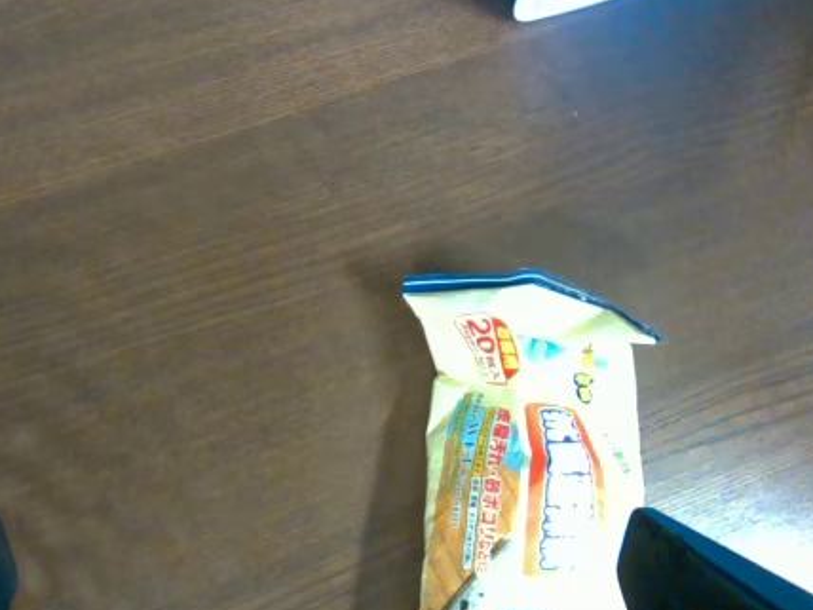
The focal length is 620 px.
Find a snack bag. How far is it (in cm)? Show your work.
Pixel: (536, 481)
Edges: (428, 470), (640, 467)
Size in the image = √((640 − 428)² + (470 − 467)²) = 212 px
Actual size ≈ 11.0 cm
Depth = focal length × actual size ÷ size in the image = 620 × 11.0 ÷ 212 = 32.2 cm
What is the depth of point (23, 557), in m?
0.33
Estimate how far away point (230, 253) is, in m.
0.35
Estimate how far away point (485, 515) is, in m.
0.30
